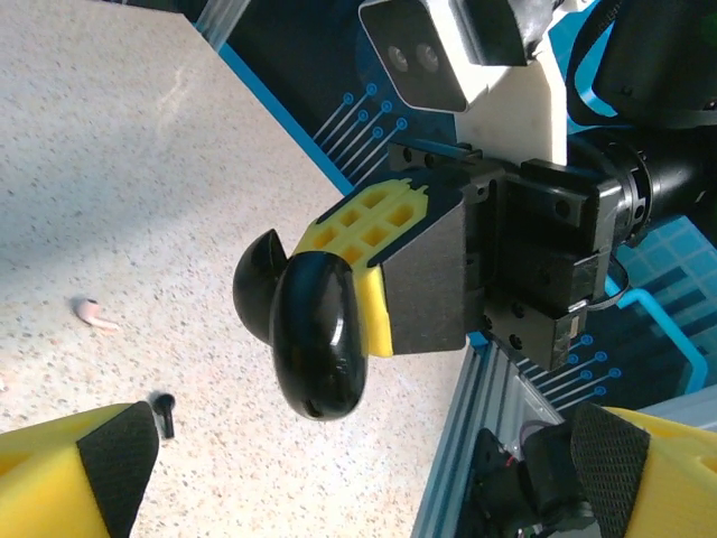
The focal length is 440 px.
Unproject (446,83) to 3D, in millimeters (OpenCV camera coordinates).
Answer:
(28, -60, 140)

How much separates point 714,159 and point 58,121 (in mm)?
502

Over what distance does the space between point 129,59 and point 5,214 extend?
301 mm

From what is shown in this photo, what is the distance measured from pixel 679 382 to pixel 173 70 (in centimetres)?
88.0

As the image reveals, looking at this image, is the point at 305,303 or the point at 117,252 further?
the point at 117,252

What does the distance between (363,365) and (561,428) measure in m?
0.407

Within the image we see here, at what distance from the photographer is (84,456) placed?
7.3 centimetres

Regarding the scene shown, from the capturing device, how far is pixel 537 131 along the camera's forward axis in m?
0.149

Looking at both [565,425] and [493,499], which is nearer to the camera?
[565,425]

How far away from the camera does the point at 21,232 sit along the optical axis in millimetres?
328

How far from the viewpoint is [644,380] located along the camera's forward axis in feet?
2.276

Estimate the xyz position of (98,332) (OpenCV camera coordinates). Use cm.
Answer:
(-19.5, 4.8, 32.4)

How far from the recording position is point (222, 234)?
0.471 meters

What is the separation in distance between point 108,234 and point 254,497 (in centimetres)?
25.2

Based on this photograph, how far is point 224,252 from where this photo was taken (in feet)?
1.506

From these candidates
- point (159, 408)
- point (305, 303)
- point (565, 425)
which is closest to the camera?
point (305, 303)

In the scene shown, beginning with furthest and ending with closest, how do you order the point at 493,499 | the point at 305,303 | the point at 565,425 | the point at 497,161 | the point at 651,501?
the point at 493,499 → the point at 565,425 → the point at 497,161 → the point at 305,303 → the point at 651,501

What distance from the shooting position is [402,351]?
14.9cm

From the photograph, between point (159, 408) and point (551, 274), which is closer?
point (551, 274)

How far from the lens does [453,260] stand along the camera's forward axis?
0.143m

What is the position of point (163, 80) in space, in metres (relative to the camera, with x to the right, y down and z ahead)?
(-0.252, -0.242, 0.557)

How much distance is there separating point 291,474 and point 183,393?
0.113 metres

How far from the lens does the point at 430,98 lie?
152 mm
